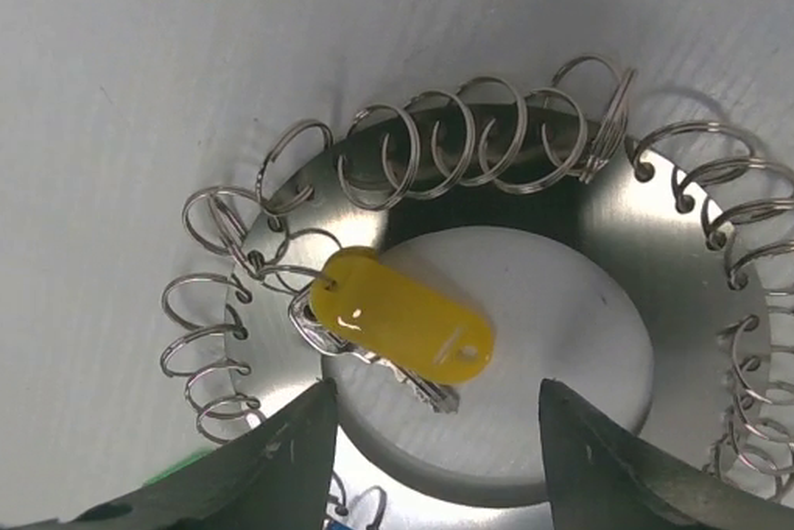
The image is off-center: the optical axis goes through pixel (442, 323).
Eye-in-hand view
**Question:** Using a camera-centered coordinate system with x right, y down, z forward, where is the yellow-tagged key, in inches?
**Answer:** -0.8, -0.2, 5.8

